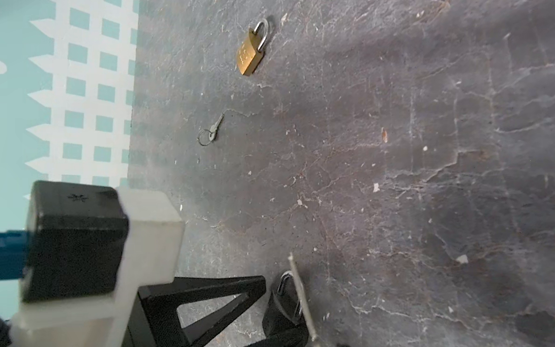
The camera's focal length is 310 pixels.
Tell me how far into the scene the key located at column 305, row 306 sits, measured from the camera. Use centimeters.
19.5 centimeters
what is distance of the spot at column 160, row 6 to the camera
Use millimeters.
531 millimeters
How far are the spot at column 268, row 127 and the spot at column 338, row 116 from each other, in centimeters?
7.7 centimeters
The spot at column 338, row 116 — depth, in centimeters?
18.2 centimeters
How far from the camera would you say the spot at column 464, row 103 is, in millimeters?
119 millimeters
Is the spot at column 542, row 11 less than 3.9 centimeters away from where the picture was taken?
No
